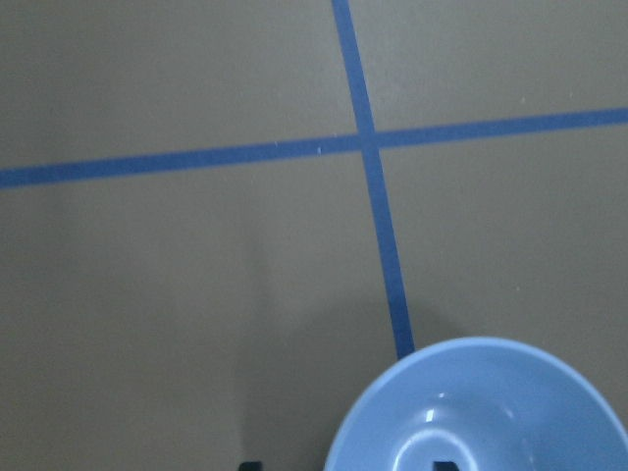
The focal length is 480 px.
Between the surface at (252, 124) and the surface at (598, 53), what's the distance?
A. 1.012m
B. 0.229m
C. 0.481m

B. 0.229m

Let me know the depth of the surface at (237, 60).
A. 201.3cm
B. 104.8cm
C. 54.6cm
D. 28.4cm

D. 28.4cm

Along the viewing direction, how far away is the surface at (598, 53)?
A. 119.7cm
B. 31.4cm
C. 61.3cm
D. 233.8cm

B. 31.4cm

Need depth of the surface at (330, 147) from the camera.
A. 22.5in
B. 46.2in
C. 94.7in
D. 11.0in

D. 11.0in

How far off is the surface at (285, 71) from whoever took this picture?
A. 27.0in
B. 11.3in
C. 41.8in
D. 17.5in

B. 11.3in

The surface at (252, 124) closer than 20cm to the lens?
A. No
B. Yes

A. No

